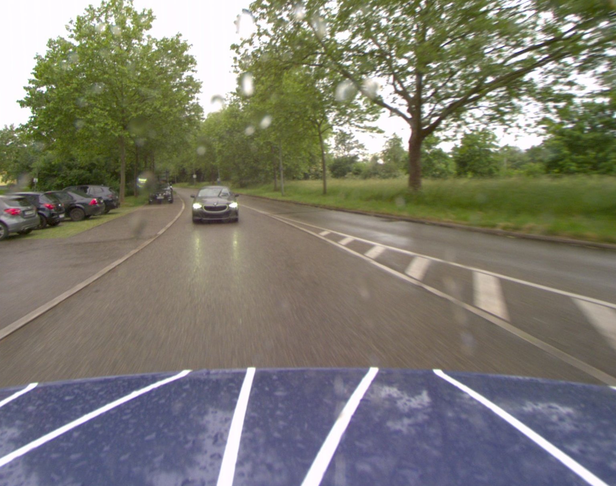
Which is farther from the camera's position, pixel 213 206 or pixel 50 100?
pixel 50 100

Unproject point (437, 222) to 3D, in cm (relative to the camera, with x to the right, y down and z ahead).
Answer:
(403, -76, 1256)

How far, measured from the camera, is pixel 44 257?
8.32m

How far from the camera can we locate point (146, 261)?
315 inches

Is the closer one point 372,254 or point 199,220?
point 372,254

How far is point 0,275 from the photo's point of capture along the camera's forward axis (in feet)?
22.3

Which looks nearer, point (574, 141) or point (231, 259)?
point (231, 259)

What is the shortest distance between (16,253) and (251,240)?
644cm

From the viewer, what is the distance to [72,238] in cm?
1110

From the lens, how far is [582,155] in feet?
114

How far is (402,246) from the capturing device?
9.41 meters

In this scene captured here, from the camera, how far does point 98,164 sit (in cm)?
3515

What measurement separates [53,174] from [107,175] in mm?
7224

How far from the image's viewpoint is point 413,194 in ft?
55.5

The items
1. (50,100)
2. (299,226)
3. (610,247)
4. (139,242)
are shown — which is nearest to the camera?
(610,247)

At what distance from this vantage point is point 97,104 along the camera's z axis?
1863cm

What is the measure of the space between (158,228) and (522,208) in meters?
12.2

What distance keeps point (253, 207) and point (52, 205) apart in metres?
11.9

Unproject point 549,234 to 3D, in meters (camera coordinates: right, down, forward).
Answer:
(5.27, -0.27, 9.16)

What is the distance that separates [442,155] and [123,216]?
47522 mm

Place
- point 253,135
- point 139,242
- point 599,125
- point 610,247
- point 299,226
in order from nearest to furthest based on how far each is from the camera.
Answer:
point 610,247 → point 139,242 → point 299,226 → point 253,135 → point 599,125

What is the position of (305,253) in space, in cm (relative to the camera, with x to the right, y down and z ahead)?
(-14, 23, 870)

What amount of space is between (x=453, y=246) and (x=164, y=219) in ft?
40.2
